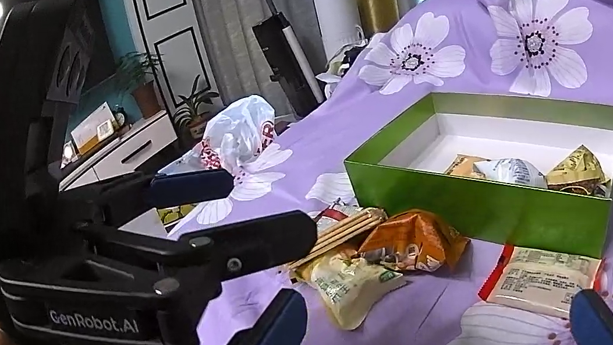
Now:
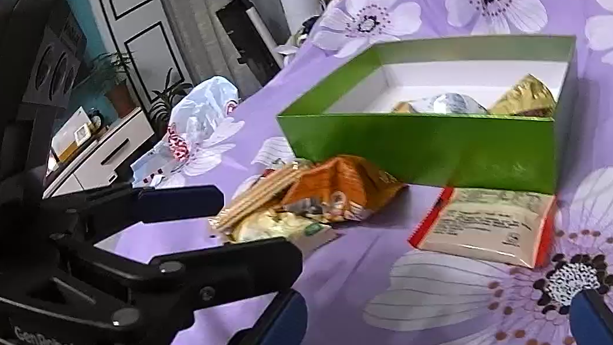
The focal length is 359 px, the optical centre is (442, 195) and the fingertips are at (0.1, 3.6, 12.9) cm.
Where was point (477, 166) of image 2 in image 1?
[533, 227]
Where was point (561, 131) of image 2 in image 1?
out of view
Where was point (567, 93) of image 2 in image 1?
out of view
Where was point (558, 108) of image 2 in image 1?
out of view
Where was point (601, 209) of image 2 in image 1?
out of view
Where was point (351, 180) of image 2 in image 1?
[429, 237]
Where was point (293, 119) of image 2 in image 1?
[358, 166]
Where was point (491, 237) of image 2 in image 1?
[551, 296]
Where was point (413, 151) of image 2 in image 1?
[475, 208]
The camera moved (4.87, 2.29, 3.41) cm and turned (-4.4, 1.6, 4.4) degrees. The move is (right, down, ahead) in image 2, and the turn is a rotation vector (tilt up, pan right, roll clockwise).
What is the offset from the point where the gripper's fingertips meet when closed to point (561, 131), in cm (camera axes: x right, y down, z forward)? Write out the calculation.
Match in image 1: out of view, so can't triangulate
Estimated depth ≈ 25.6 cm
Right of the camera ≈ 8.9 cm
Down from the camera ≈ -4.8 cm
From the fingertips = (right, down, depth) − fingertips = (8.9, -4.8, 25.6) − (0.1, 3.6, 12.9) = (8.8, -8.4, 12.7) cm
If I closed now, would that point be between the fingertips? no
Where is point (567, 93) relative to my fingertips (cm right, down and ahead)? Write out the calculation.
Match in image 1: out of view, so can't triangulate
Estimated depth ≈ 27.9 cm
Right of the camera ≈ 10.4 cm
Down from the camera ≈ -8.5 cm
From the fingertips = (right, down, depth) − fingertips = (10.4, -8.5, 27.9) − (0.1, 3.6, 12.9) = (10.3, -12.1, 15.0) cm
If I closed now, would that point be between the fingertips? no
